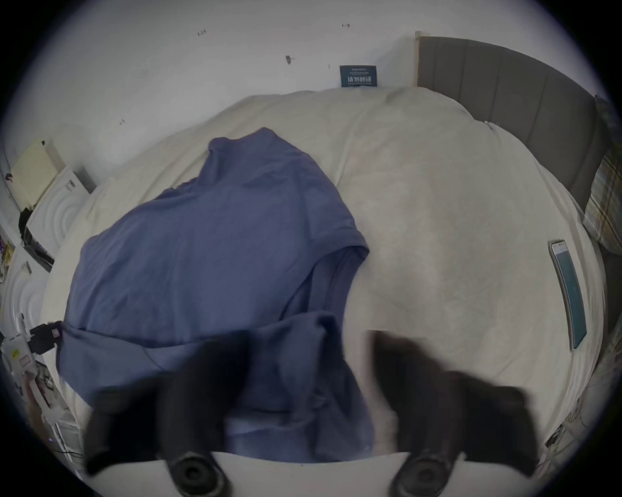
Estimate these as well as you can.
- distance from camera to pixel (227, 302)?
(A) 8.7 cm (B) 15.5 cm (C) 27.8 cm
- B
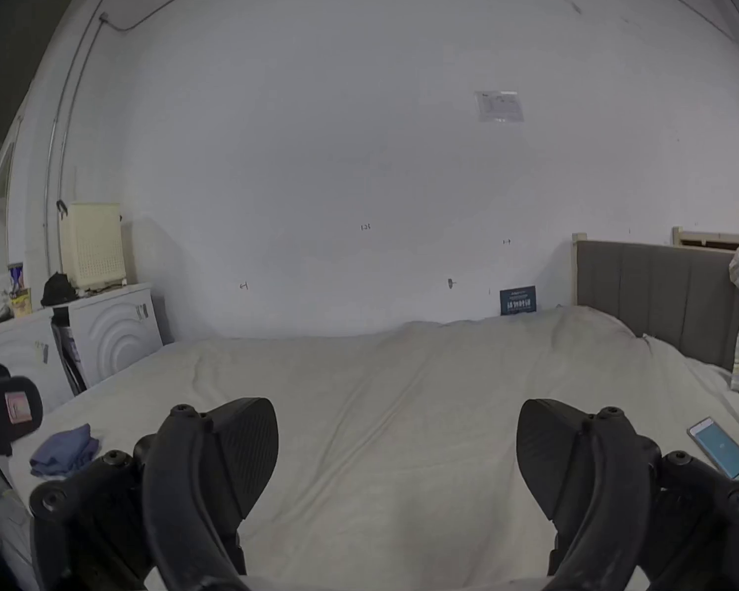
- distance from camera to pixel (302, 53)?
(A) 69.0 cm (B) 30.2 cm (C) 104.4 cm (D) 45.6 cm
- C
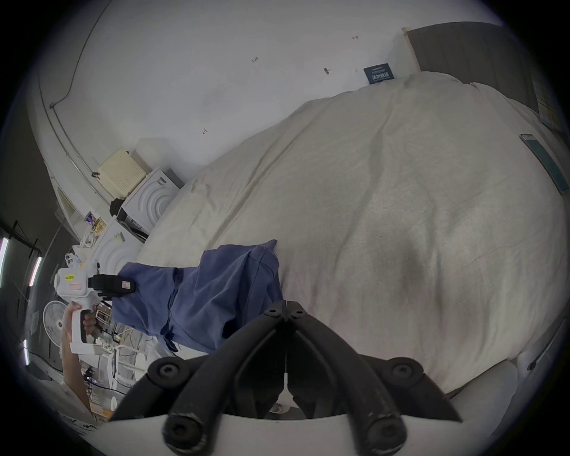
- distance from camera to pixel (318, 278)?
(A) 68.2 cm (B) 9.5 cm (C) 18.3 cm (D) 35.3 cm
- C
